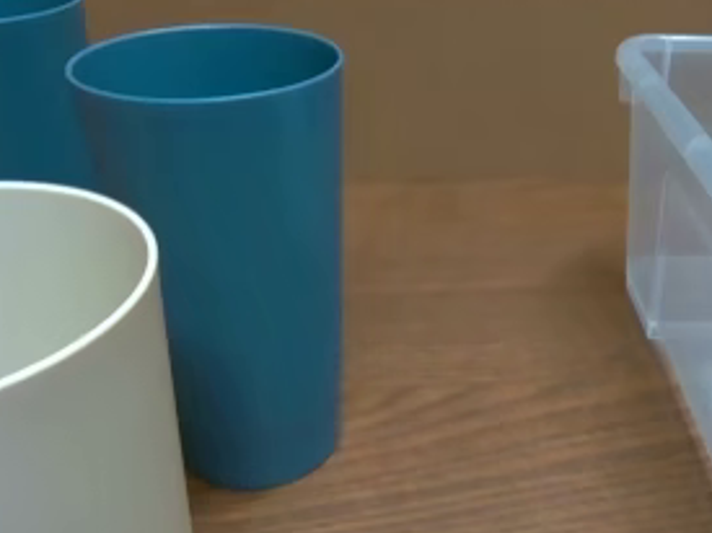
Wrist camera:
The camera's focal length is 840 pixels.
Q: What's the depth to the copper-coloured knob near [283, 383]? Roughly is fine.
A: I don't see the copper-coloured knob anywhere in the frame.
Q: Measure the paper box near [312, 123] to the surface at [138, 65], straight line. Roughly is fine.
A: I can't see the paper box here.
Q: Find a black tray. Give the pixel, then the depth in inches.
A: This photo doesn't show any black tray.
